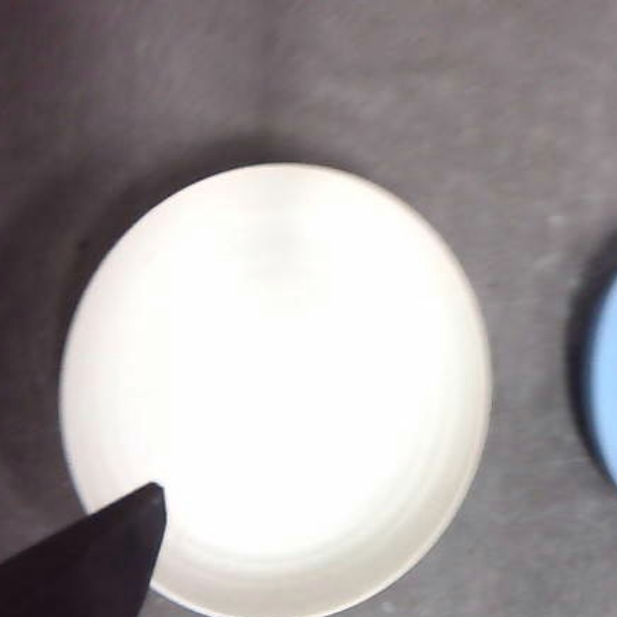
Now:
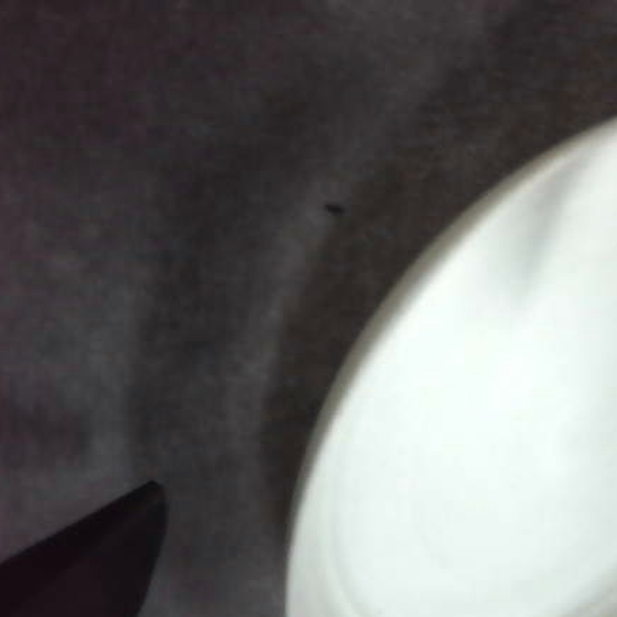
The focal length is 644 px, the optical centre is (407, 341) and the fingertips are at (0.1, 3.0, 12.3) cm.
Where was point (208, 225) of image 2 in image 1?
[10, 254]
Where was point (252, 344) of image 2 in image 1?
[40, 318]
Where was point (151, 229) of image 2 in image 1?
out of view
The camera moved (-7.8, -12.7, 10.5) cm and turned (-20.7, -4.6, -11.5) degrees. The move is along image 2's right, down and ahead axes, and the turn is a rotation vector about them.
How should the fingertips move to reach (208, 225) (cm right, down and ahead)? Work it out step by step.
Match in image 1: (10, 254)
Lens distortion: small
With the camera's turn undone = (10, 254) rotated by (20.7, 4.6, 11.5) degrees = (79, -80)
Disparity in y = -80 - 225 = -305 px
Pixels from centre = -80 - 341 = -421 px
Depth = (focal length * move down - pixels from centre * move ahead) / disparity = (644 * (-12.7) - (-421) * 10.5) / (-305) = (-8178.8 - (-4420.5)) / (-305) = -3758.3 / (-305) = 12.3 cm
Right of the camera = (x - centre x) * depth / focal length = (208 - 407) * 12.3 / 644 = -3.8 cm
Down from the camera = (y - centre y) * depth / focal length = (225 - 341) * 12.3 / 644 = -2.2 cm
Offset = (right, down, depth) - fingertips = (-3.8, -2.2, 12.3) - (0.1, 3.0, 12.3) = (-3.9, -5.2, 0.0) cm
If I closed now, would that point be between the fingertips? no
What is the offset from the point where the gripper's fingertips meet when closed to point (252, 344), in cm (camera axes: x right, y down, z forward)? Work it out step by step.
Match in image 1: (40, 318)
Lens distortion: small
With the camera's turn undone = (40, 318) rotated by (20.7, 4.6, 11.5) degrees = (109, 3)
Disparity in y = 3 - 344 = -341 px
Pixels from centre = 3 - 341 = -338 px
Depth = (focal length * move down - pixels from centre * move ahead) / disparity = (644 * (-12.7) - (-338) * 10.5) / (-341) = (-8178.8 - (-3549)) / (-341) = -4629.8 / (-341) = 13.6 cm
Right of the camera = (x - centre x) * depth / focal length = (252 - 407) * 13.6 / 644 = -3.3 cm
Down from the camera = (y - centre y) * depth / focal length = (344 - 341) * 13.6 / 644 = 0.1 cm
Offset = (right, down, depth) - fingertips = (-3.3, 0.1, 13.6) - (0.1, 3.0, 12.3) = (-3.4, -2.9, 1.3) cm
If I closed now, would that point be between the fingertips? no
